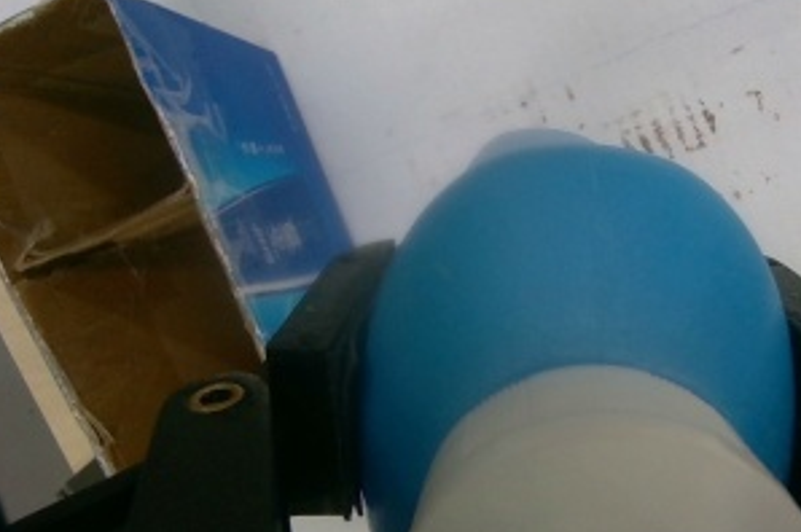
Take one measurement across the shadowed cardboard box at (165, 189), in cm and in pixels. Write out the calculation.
Actual span ≈ 18.2 cm
Edges: (4, 279), (298, 116)
Span in the image = √((298 − 4)² + (279 − 116)²) = 336 px
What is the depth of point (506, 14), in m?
0.39
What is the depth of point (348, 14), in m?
0.39
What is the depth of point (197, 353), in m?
0.36
